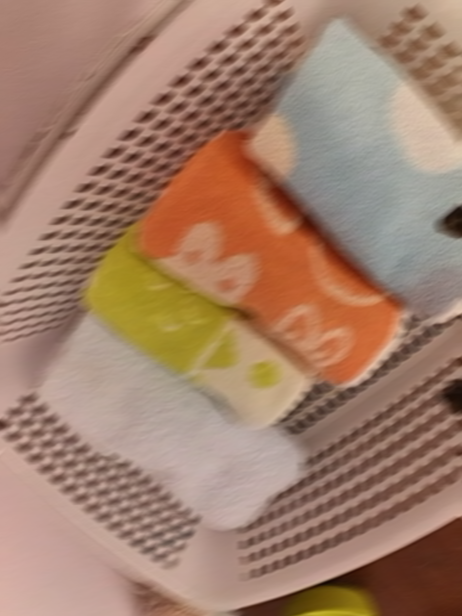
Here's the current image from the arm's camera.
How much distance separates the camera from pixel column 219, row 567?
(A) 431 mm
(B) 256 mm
B
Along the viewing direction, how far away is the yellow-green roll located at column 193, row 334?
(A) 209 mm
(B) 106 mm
A
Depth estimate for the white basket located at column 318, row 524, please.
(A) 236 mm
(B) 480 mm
A
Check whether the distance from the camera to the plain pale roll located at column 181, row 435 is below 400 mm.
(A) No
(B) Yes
B
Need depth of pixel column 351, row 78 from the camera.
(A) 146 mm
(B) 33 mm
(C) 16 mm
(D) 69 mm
A
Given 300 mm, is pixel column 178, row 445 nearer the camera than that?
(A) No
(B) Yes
B
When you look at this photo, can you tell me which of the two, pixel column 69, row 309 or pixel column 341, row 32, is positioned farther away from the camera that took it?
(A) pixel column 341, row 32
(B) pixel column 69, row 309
B
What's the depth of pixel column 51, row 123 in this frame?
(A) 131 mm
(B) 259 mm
B
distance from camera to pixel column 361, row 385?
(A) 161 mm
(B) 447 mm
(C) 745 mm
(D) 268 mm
D
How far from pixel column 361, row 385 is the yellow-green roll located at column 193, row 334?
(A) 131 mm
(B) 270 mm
A
